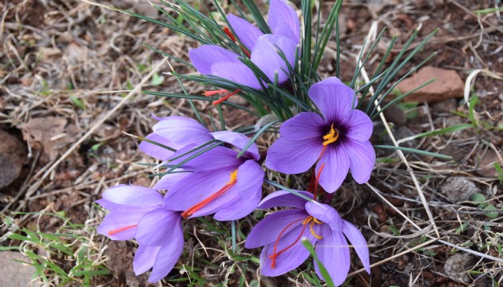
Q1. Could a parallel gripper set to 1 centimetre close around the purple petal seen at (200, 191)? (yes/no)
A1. no

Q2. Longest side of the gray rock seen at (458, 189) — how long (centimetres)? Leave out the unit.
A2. 2.4

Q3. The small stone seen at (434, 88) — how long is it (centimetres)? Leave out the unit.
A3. 4.4

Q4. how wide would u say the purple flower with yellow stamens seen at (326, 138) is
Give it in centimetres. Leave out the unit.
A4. 5.1

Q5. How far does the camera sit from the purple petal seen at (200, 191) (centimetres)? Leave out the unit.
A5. 38.3

